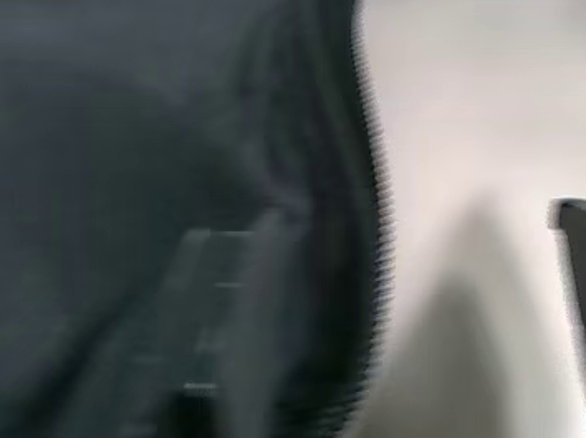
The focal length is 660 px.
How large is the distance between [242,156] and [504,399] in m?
0.069

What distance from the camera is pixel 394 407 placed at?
11.2 cm

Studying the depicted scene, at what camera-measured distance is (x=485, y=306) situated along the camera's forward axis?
0.389ft

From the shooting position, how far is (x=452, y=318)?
11.8cm

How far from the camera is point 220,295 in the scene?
7.4 centimetres

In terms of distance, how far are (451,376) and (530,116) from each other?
66 mm

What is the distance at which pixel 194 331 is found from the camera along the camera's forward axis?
0.070 meters

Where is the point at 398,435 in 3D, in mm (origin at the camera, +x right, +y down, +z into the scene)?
(18, 36, 111)

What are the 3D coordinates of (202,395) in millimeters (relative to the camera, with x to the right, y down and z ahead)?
(-8, 17, 65)

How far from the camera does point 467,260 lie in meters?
0.124

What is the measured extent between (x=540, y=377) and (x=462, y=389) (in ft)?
0.045

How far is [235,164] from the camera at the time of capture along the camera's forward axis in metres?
0.136

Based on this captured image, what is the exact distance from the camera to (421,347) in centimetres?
11.6

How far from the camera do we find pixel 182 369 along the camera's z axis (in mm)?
66

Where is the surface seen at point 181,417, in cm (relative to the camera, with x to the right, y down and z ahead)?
(-1.0, 1.9, 6.5)
